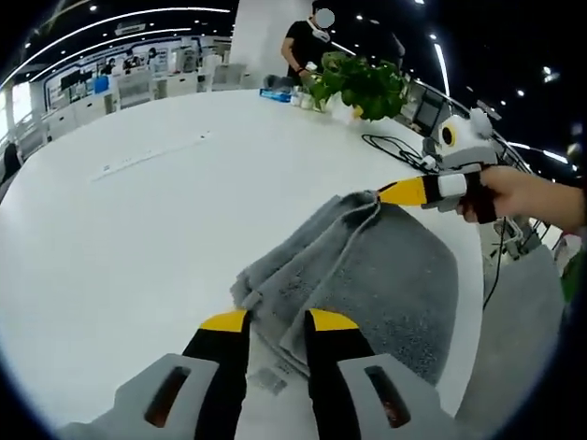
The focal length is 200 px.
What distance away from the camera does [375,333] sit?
0.11 m

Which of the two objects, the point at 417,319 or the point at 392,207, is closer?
the point at 417,319

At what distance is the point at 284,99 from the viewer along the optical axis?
2.399 ft

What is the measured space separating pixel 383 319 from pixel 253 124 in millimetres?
478

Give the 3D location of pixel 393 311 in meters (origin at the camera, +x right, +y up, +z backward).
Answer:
(0.074, -0.067, -0.121)

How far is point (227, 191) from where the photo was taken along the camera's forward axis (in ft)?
0.79

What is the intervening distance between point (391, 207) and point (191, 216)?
22.2cm

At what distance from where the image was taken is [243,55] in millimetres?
2338

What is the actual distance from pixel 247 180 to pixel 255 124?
260 millimetres

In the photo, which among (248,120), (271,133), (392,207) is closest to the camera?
(392,207)

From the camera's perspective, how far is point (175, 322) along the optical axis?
117 mm

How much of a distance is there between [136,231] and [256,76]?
3.04m

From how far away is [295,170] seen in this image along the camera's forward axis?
0.31 m

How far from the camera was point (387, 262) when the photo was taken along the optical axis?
153mm

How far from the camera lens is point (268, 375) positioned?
0.11 m

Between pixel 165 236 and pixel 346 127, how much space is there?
64.9 centimetres

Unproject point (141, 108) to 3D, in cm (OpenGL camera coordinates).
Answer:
(-56.7, 42.3, -49.1)

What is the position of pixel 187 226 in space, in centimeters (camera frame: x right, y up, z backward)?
(-11.1, -0.7, -18.7)

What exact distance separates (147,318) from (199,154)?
0.879ft

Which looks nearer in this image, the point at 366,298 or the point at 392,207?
the point at 366,298

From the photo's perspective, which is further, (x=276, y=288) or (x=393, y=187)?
(x=393, y=187)

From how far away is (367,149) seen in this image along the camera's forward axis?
50.2 centimetres

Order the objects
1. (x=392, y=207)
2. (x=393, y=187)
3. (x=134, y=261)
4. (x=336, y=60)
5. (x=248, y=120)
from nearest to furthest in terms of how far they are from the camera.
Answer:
(x=134, y=261), (x=393, y=187), (x=392, y=207), (x=248, y=120), (x=336, y=60)
